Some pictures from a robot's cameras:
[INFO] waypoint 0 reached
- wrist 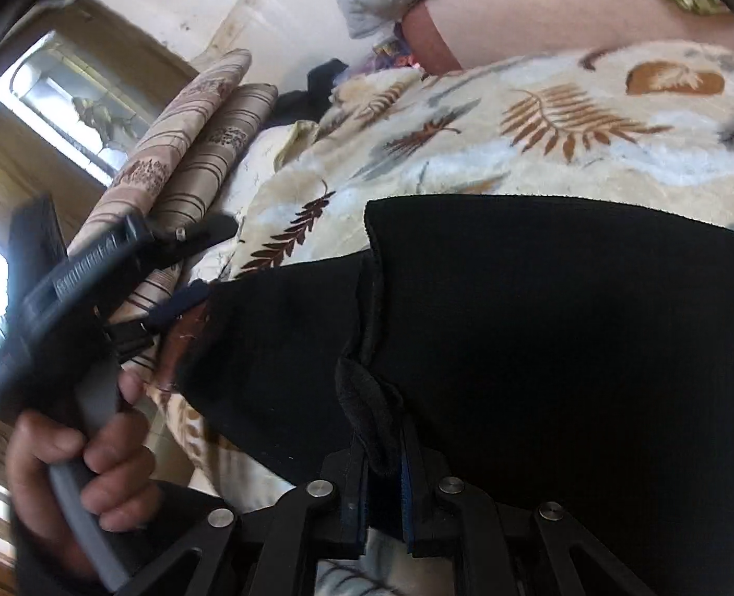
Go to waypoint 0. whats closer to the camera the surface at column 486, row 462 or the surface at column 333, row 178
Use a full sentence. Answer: Between the surface at column 333, row 178 and the surface at column 486, row 462, the nearer to the camera turns out to be the surface at column 486, row 462.
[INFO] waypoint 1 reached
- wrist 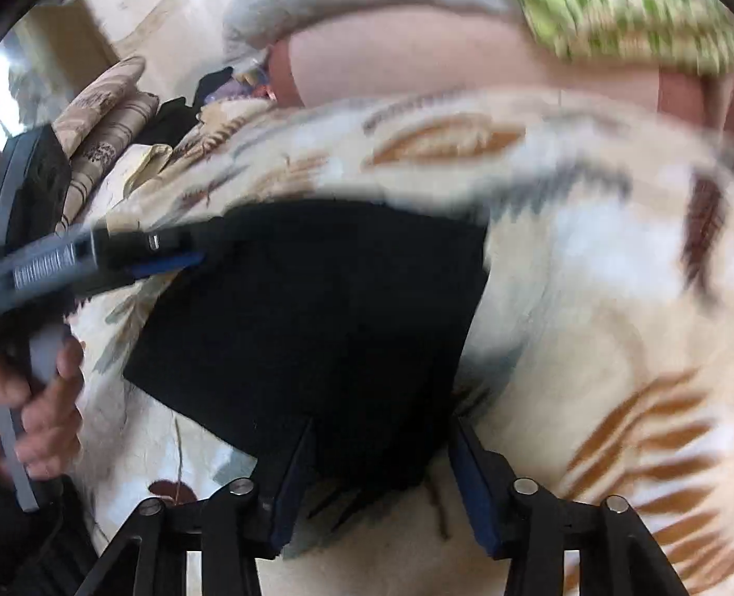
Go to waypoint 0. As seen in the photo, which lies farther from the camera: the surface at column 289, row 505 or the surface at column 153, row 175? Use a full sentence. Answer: Comparing the surface at column 289, row 505 with the surface at column 153, row 175, the object at greater depth is the surface at column 153, row 175.
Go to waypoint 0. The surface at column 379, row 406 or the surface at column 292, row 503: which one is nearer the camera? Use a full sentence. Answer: Weighing the surface at column 379, row 406 against the surface at column 292, row 503 for camera distance, the nearer is the surface at column 292, row 503.
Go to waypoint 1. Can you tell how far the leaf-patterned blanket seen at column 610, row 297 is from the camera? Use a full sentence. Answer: Looking through the camera, the leaf-patterned blanket seen at column 610, row 297 is about 0.11 meters away.
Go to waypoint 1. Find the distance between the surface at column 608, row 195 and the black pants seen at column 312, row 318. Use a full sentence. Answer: The segment joining the surface at column 608, row 195 and the black pants seen at column 312, row 318 has a length of 0.22 meters.
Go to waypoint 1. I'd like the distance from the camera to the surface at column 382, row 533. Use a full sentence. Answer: Measured from the camera, the surface at column 382, row 533 is 0.11 meters away.
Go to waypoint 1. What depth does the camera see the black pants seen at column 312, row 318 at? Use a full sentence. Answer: The black pants seen at column 312, row 318 are at a depth of 0.14 meters.
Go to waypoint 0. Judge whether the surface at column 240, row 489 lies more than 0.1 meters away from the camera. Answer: Yes.
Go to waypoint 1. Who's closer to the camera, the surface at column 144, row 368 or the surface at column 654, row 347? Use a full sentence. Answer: Depth-wise, of the surface at column 144, row 368 and the surface at column 654, row 347, the nearer is the surface at column 654, row 347.
